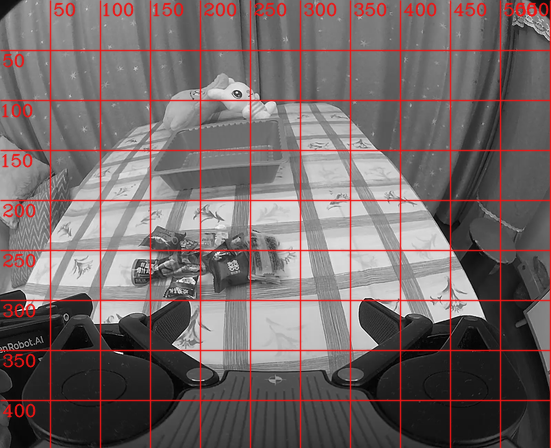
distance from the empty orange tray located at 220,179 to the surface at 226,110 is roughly 52.2 cm
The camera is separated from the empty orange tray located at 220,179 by 48.0 cm.
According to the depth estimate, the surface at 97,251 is 39.2 cm from the camera.
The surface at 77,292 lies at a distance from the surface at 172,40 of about 88.5 cm.
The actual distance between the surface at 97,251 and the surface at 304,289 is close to 37.2 cm.
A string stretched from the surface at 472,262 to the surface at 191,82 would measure 141.5 cm.
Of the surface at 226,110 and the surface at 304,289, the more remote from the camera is the surface at 226,110.
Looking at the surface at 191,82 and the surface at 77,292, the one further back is the surface at 191,82.
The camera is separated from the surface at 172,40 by 67.8 cm.
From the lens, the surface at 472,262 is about 89.6 cm away.
